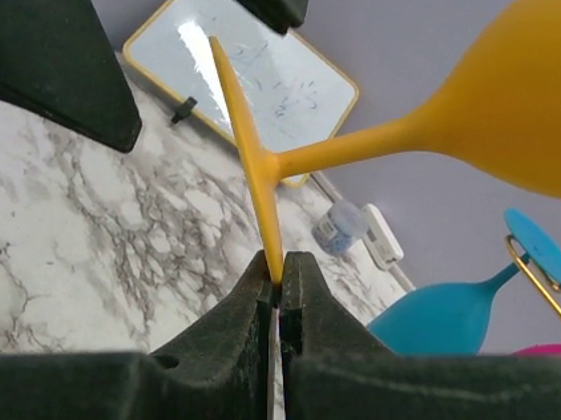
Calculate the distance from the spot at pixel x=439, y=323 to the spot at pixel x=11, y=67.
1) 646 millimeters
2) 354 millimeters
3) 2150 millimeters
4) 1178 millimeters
2
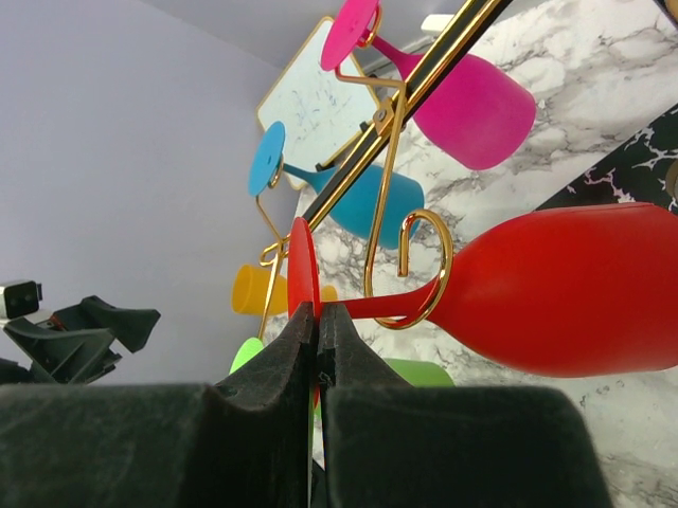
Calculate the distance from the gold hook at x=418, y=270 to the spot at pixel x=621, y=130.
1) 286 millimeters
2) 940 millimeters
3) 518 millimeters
1
